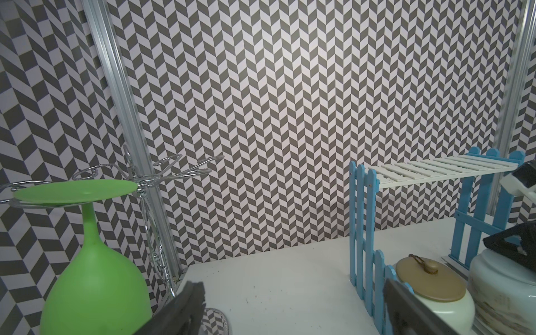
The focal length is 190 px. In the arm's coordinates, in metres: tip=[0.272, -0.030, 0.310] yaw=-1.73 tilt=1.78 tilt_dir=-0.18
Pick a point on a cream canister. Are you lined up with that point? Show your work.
Cream canister: at (435, 293)
Where the gripper would land if lowered straight down: below the image
Gap right in the image ≈ 0.227 m
Gap up in the image ≈ 0.164 m
Image right, in the arm's axes = (cos(yaw), sin(yaw)) = (cos(-1.73), sin(-1.73)) = (-0.159, -0.987)
Image up, in the arm's axes = (-sin(yaw), cos(yaw)) = (0.987, -0.159)
Move = gap right × image right + gap up × image up = 0.227 × (-0.159, -0.987) + 0.164 × (0.987, -0.159) = (0.126, -0.250) m
New position = tip + move = (0.272, -0.030) + (0.126, -0.250) = (0.398, -0.280) m
Length of the move = √(0.126² + (-0.250)²) = 0.280 m
Lined up (within 0.02 m)? 0.280 ≥ 0.02, so no
